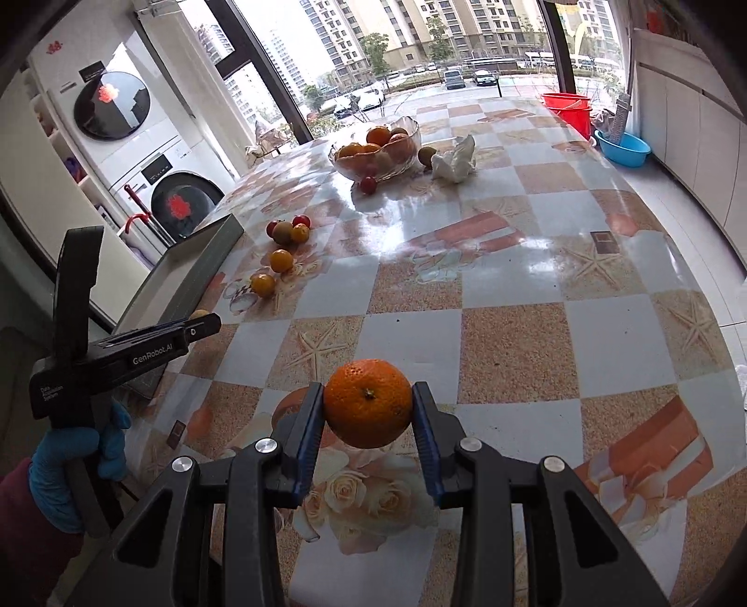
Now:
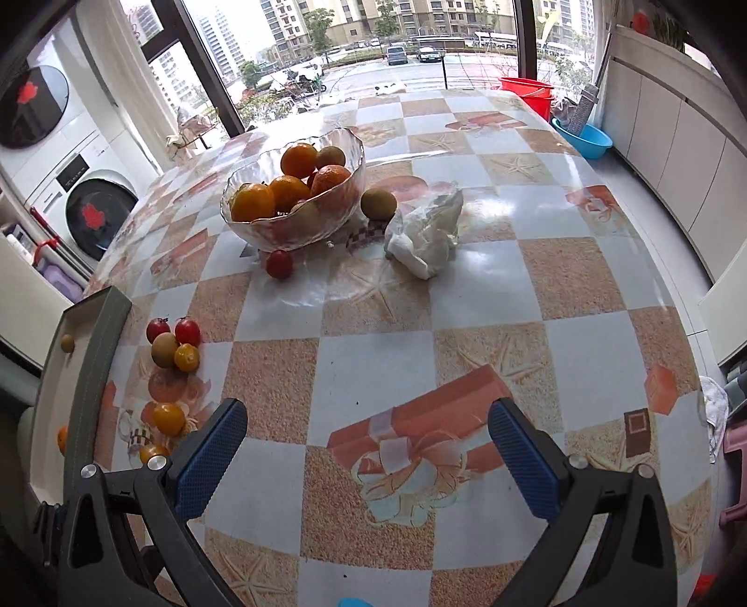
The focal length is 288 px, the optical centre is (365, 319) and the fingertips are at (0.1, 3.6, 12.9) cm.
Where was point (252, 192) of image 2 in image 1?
[351, 146]
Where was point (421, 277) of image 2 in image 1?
[452, 180]
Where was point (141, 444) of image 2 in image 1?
[246, 293]
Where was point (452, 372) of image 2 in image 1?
[470, 214]
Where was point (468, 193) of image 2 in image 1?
[485, 149]
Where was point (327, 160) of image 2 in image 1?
[396, 132]
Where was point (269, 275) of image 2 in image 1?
[361, 193]
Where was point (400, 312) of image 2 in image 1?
[441, 197]
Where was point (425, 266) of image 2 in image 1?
[452, 169]
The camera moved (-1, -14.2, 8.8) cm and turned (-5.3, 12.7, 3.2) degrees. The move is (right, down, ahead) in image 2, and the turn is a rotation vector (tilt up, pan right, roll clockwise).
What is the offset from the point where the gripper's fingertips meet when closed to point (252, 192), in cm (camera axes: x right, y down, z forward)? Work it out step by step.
Same point in image 1: (351, 146)
Lens distortion: too large to triangulate
Depth ≈ 18.3 cm
Right of the camera ≈ -8.2 cm
Down from the camera ≈ -9.2 cm
Offset = (right, down, depth) - fingertips = (-8.2, -9.2, 18.3) - (0.1, 3.6, 12.9) = (-8.3, -12.8, 5.4) cm
Between the fingers? no
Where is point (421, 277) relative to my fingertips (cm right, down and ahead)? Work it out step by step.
Same point in image 1: (452, 180)
Lens distortion: too large to triangulate
Depth ≈ 16.6 cm
Right of the camera = (x - centre x) × depth / focal length = (421 - 365) × 16.6 / 288 = 3.2 cm
Down from the camera = (y - centre y) × depth / focal length = (277 - 319) × 16.6 / 288 = -2.4 cm
Offset = (right, down, depth) - fingertips = (3.2, -2.4, 16.6) - (0.1, 3.6, 12.9) = (3.1, -6.0, 3.7) cm
Between the fingers? no
